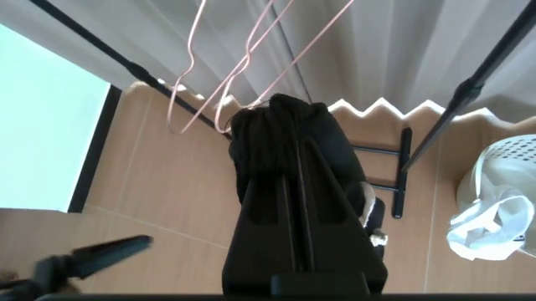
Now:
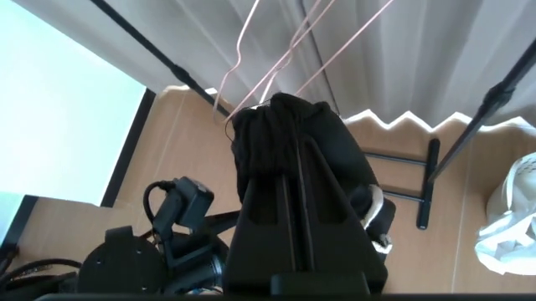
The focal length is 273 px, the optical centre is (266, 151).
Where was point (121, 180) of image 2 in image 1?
[90, 182]
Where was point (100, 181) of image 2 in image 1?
[66, 185]
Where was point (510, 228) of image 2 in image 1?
[479, 216]
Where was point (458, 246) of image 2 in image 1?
[431, 233]
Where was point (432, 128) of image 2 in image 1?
[404, 115]
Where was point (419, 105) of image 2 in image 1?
[391, 94]
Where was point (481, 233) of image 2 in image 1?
[453, 222]
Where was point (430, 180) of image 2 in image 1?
[404, 169]
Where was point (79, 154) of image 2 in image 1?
[39, 158]
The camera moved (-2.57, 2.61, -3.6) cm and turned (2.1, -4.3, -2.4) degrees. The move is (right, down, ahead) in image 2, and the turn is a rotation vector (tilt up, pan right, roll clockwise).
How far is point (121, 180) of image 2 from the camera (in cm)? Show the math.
Same point in image 1: (90, 182)
Lens distortion: small
Without the rotation = (90, 182) rotated by (-2.1, 4.3, 2.4) degrees = (116, 184)
Disparity in x = 116 - 121 = -5 px, too small to triangulate
Depth by eye ≈ 183.6 cm
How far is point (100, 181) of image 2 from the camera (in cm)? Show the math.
Same point in image 1: (66, 185)
Lens distortion: small
Without the rotation = (66, 185) rotated by (-2.1, 4.3, 2.4) degrees = (94, 186)
Disparity in x = 94 - 100 = -6 px, too small to triangulate
Depth by eye ≈ 170.3 cm
